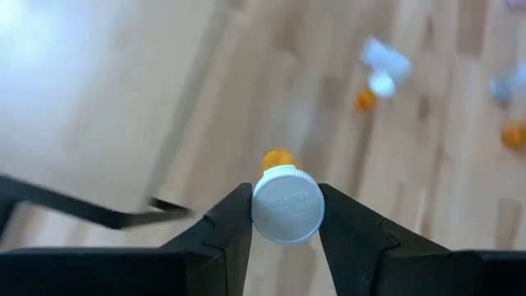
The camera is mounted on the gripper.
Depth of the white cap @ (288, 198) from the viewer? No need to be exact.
9 cm
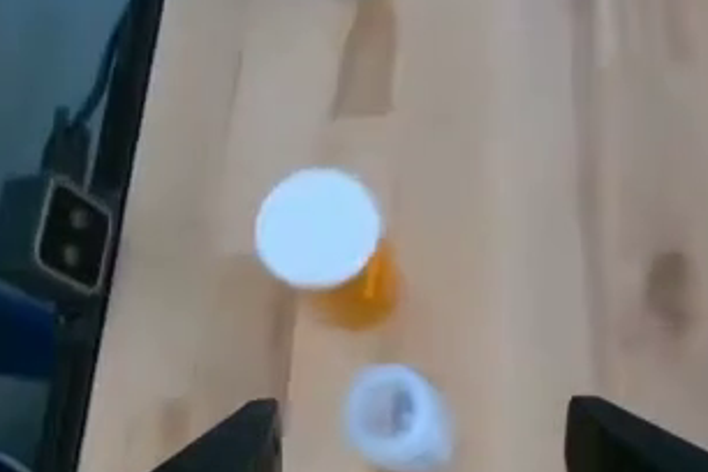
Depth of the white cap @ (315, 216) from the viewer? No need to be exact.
27 cm
